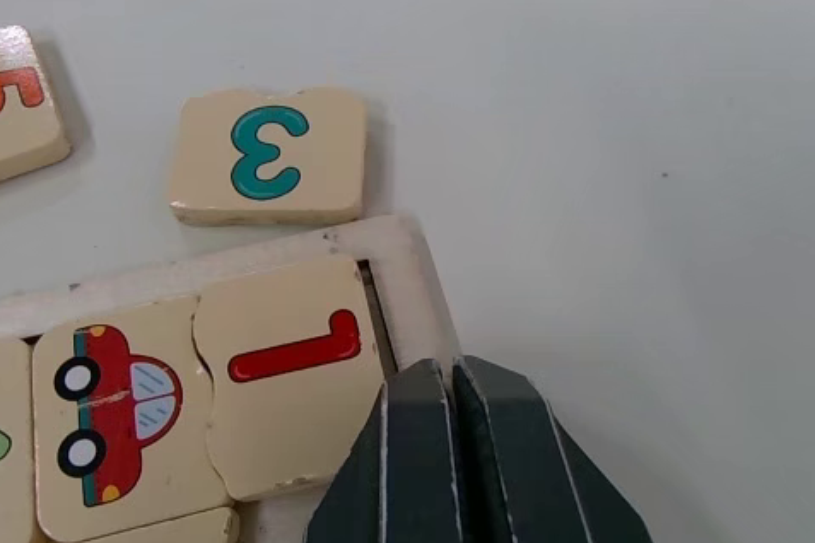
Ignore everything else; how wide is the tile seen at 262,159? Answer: 0.035 m.
